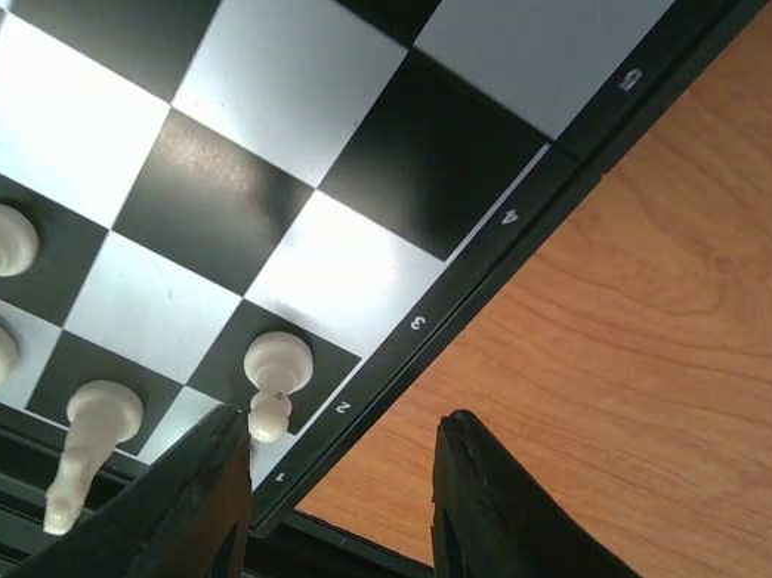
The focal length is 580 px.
**is it lined up with the pawn at pixel (274, 377) within 10 mm or not
Write 1 for yes and 0 for no.**
0

**Tell me how far into the scene the pawn at pixel (274, 377) sits, measured from the camera.**
128 mm

